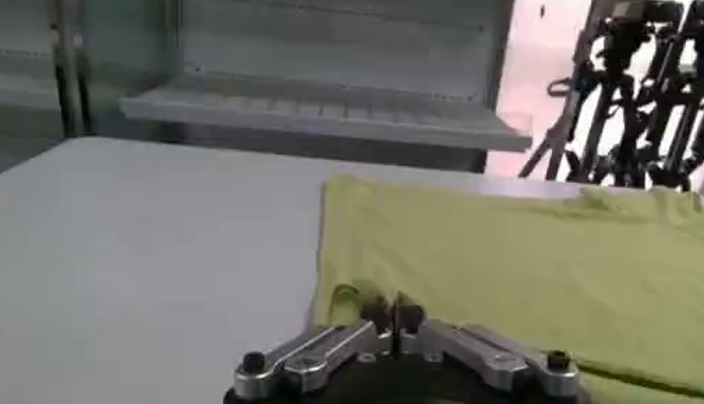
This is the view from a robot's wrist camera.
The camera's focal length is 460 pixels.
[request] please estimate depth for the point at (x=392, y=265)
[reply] Around 343mm.
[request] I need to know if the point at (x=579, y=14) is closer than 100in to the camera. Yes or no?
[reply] Yes.
